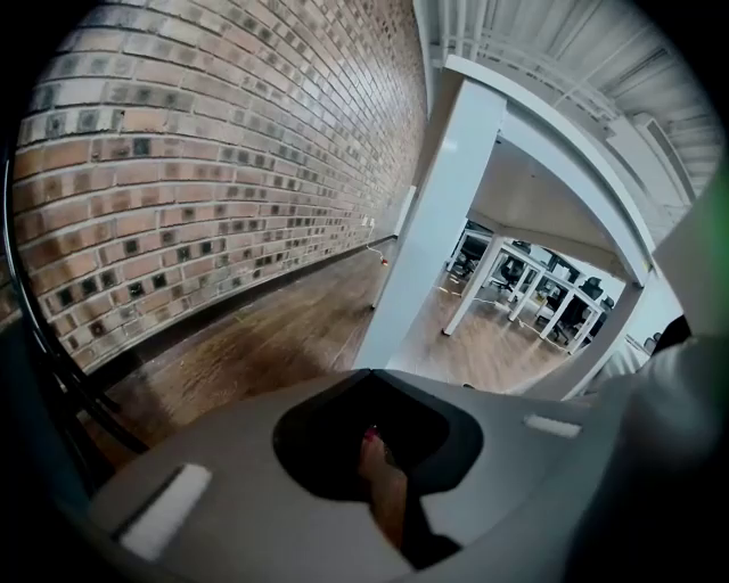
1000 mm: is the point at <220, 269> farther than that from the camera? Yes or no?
no
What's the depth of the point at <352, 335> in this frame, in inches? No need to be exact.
The camera is 32 in from the point at <352, 335>.
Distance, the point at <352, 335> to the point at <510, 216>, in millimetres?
roughly 846 mm
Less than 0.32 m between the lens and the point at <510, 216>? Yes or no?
no
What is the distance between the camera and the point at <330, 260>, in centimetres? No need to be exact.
Roughly 143 cm from the viewpoint.
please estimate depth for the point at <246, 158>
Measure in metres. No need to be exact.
Depth: 0.43 m.
